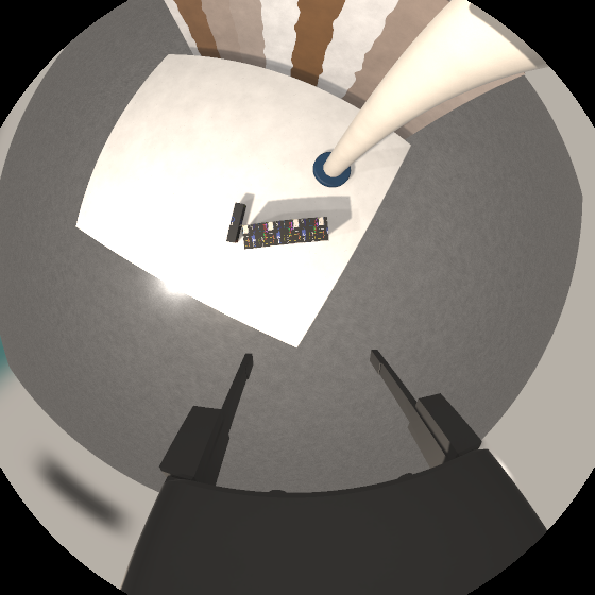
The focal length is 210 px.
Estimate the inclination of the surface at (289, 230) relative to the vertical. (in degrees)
90
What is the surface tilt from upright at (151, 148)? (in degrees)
90
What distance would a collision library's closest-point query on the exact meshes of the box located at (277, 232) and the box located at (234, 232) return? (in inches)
0.6
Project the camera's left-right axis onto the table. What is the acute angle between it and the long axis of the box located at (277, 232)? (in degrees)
5
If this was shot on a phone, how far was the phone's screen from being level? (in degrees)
17
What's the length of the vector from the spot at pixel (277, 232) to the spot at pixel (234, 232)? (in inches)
4.2
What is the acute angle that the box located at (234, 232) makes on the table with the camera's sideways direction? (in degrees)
75
